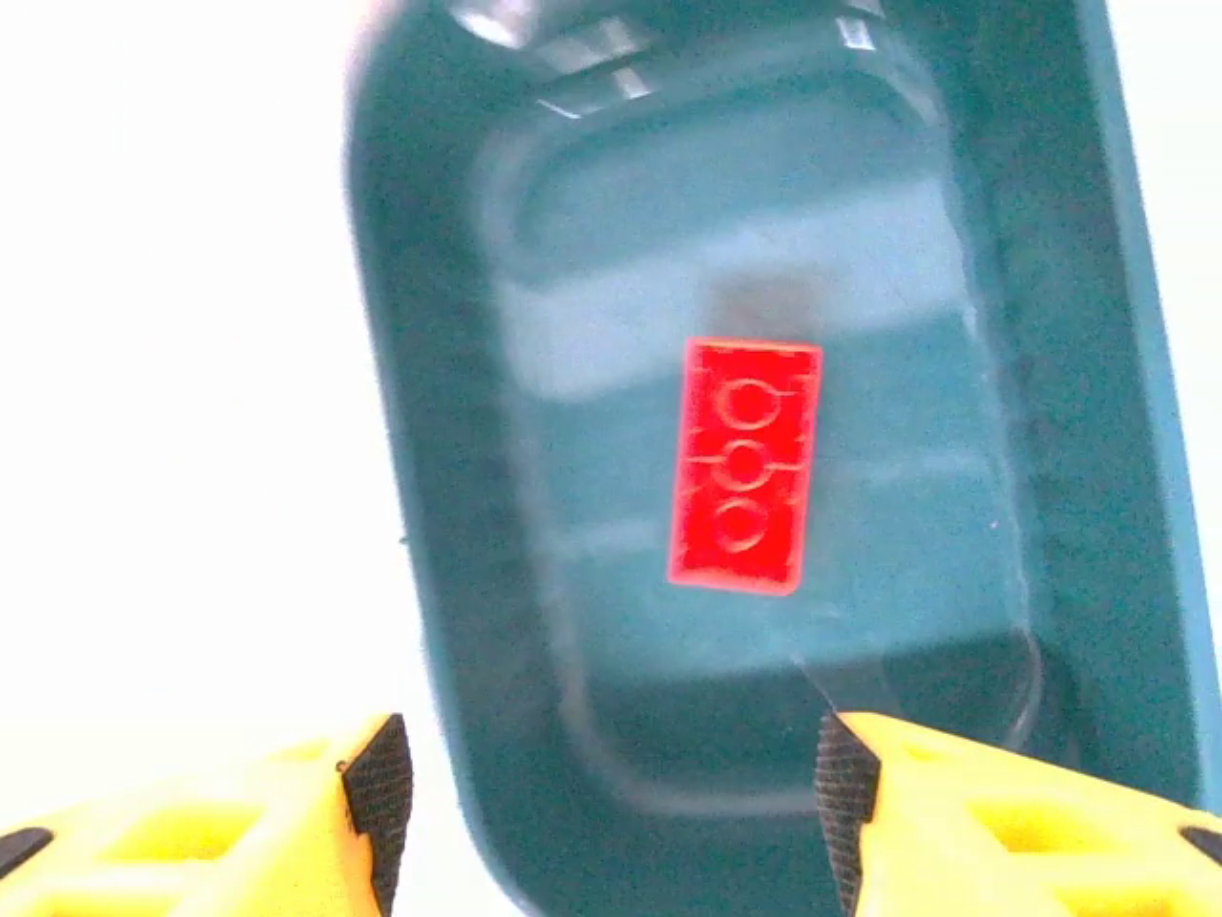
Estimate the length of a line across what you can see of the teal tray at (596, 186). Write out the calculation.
Real size ≈ 16.1 cm
Edges: (402, 494), (1169, 371)
Apparent size = sqrt((1169 - 402)^2 + (494 - 371)^2) = 777 px
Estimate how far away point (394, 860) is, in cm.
8.8
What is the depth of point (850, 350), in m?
0.211
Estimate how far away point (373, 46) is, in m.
0.169
